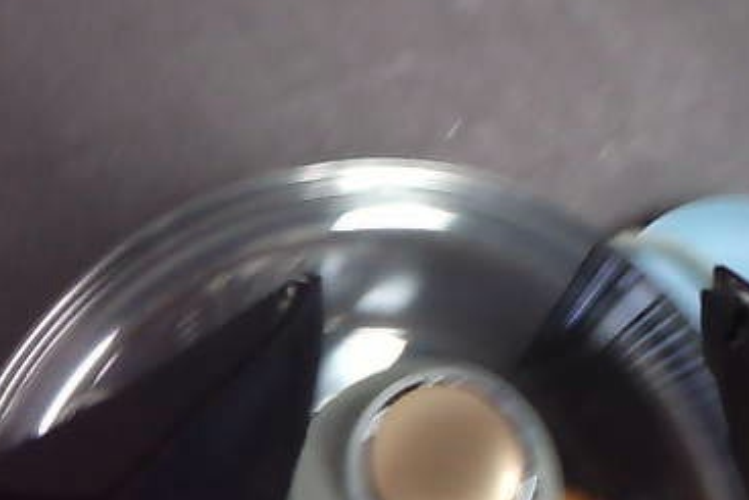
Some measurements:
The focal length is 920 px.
What's the distance from the claw tips to the knob? Use centimetres. Reply in plain English.
Answer:
The gap is 10.8 cm.
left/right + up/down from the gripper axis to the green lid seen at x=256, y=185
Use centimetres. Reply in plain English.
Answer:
I don't see the green lid anywhere in the frame.
